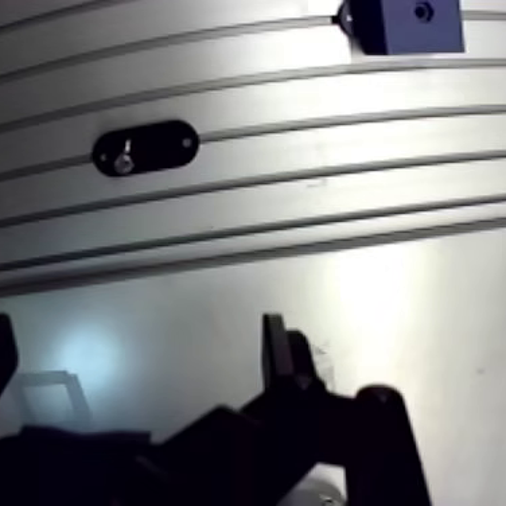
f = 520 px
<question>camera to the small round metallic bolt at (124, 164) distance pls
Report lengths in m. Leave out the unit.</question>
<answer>0.445</answer>
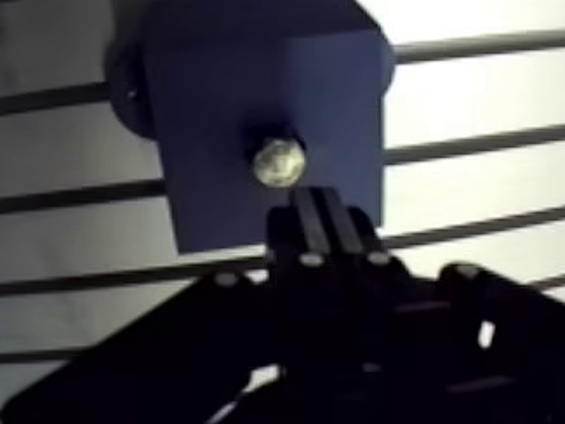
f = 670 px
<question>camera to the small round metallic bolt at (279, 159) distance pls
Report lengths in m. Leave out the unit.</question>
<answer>0.208</answer>
